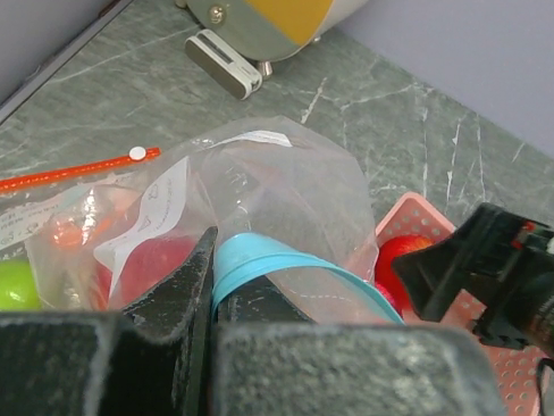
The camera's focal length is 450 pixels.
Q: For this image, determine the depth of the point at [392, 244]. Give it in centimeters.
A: Estimated at 46.6 centimeters.
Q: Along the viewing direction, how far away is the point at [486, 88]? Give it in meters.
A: Roughly 0.708 meters from the viewpoint.
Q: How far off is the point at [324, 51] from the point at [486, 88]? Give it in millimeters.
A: Best guess: 264 millimeters.
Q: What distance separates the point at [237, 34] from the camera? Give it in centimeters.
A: Maybe 54.2 centimeters.
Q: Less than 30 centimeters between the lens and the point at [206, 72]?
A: no
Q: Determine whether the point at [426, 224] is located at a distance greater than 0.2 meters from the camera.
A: yes
